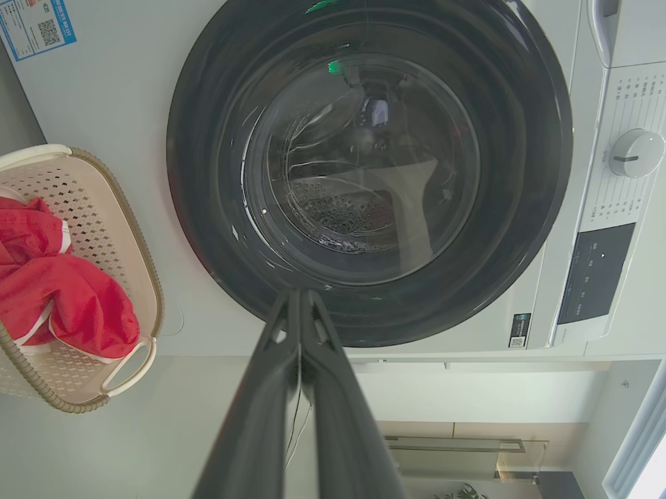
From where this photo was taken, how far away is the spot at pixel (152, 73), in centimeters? Around 37.9 centimeters.
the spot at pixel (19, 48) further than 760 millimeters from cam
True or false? false
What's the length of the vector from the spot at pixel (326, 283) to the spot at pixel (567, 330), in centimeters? Approximately 35.0 centimeters.
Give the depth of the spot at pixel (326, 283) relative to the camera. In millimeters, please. It's 502 millimeters away.
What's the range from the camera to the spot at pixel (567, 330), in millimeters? Estimated at 500 millimeters.
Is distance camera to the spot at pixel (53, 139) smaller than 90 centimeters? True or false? true
